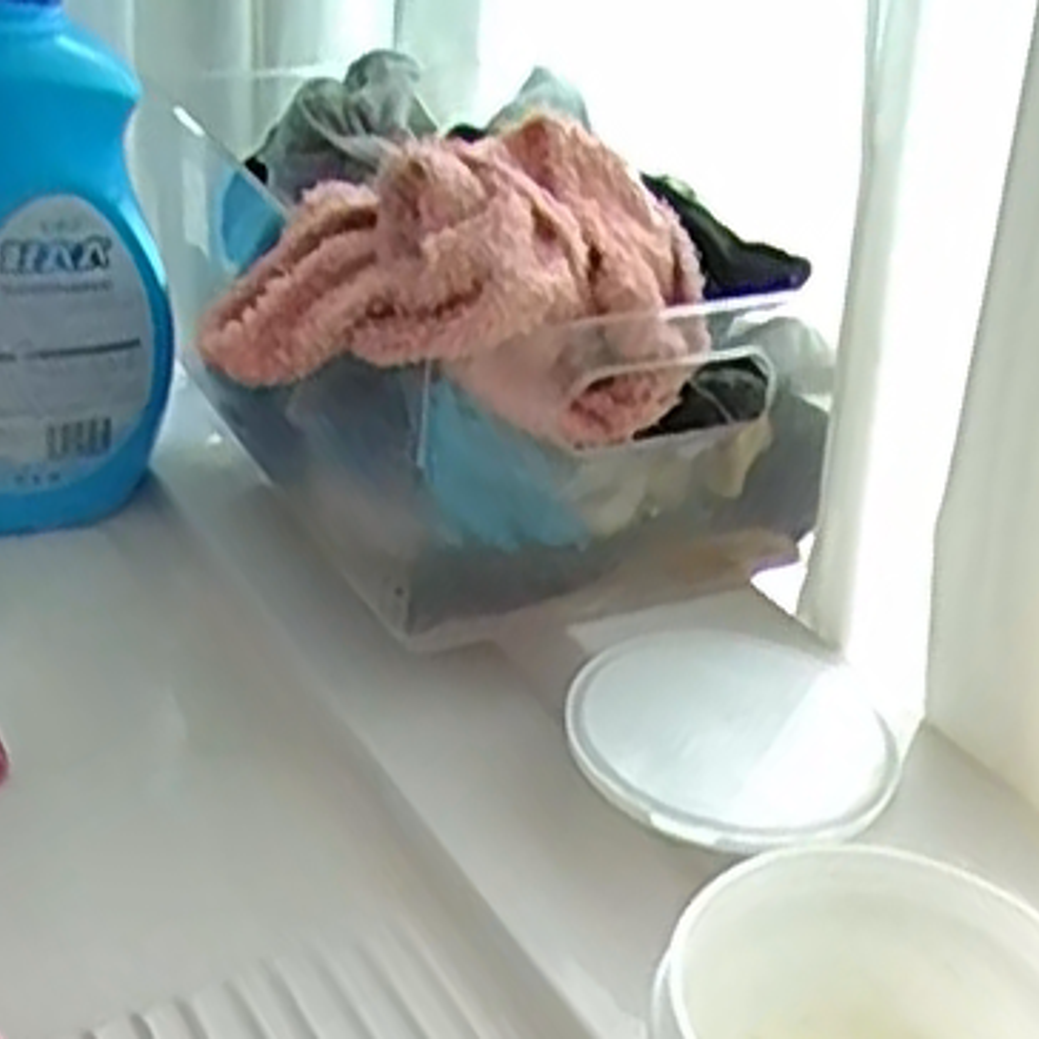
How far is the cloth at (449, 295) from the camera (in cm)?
60.3
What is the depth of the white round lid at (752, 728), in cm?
62.1
